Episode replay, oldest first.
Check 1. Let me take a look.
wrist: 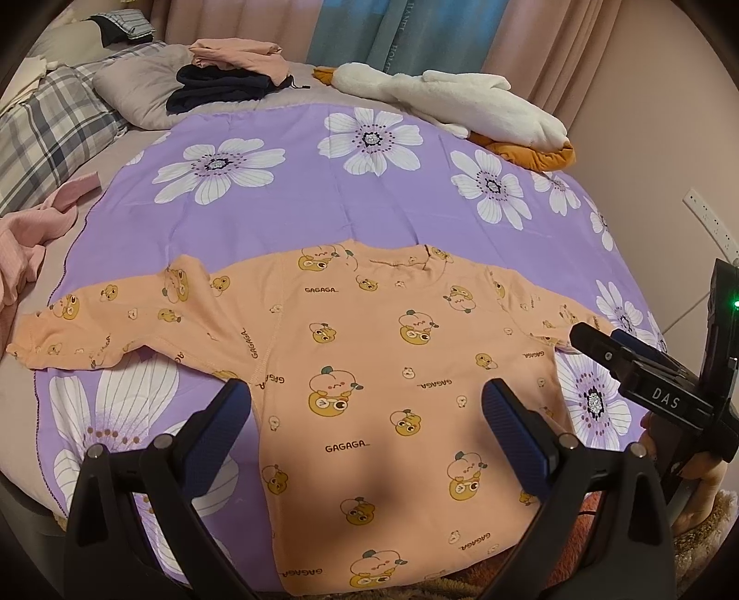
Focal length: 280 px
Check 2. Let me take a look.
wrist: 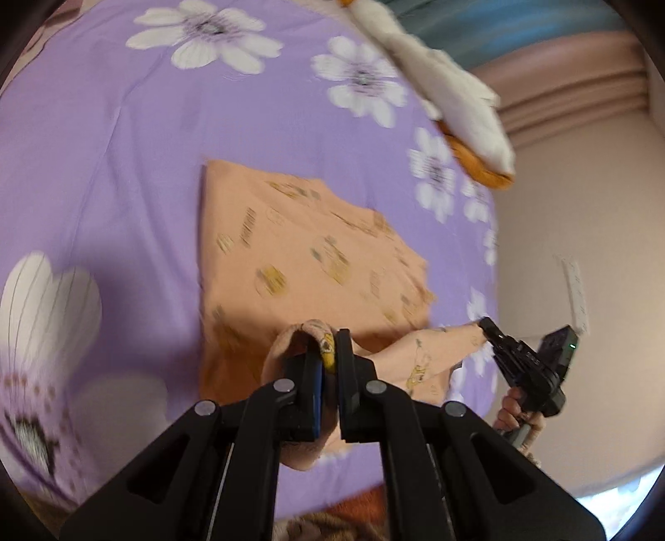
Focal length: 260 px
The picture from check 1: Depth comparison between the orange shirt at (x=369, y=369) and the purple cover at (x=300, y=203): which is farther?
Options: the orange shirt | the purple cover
the purple cover

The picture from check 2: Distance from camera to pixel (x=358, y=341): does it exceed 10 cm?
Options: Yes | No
Yes

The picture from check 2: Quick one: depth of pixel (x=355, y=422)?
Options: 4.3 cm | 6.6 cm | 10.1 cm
6.6 cm

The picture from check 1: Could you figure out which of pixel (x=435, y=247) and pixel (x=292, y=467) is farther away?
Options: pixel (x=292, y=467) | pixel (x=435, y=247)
pixel (x=435, y=247)

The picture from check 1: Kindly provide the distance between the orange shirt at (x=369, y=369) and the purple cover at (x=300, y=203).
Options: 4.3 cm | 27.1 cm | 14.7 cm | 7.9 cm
27.1 cm

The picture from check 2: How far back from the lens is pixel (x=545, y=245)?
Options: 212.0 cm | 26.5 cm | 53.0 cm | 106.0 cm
106.0 cm

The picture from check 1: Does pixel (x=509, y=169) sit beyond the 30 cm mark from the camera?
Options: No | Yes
Yes

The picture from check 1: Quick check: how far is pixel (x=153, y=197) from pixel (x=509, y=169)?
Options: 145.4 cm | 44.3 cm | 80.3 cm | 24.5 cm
80.3 cm

